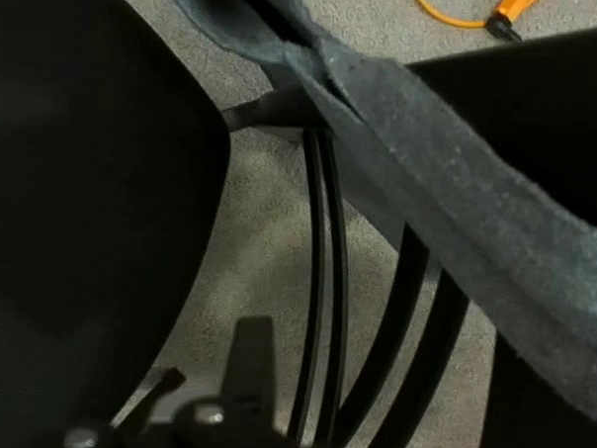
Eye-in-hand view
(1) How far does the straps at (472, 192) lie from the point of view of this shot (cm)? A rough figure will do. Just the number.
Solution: 21
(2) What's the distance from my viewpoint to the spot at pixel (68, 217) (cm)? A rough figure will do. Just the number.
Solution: 57
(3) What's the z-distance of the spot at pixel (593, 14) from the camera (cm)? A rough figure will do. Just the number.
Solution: 111
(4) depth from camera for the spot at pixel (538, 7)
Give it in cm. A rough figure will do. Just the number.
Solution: 111
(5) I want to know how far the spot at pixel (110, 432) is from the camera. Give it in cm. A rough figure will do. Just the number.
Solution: 11
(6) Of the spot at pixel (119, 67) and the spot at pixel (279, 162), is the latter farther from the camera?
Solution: yes
